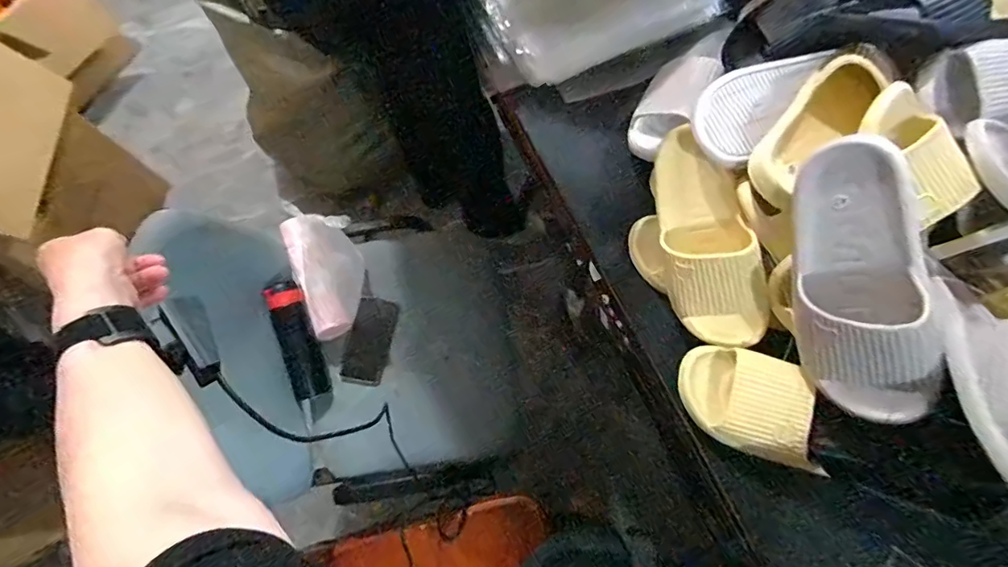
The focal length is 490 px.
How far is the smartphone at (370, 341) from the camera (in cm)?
95.2
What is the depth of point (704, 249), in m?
0.516
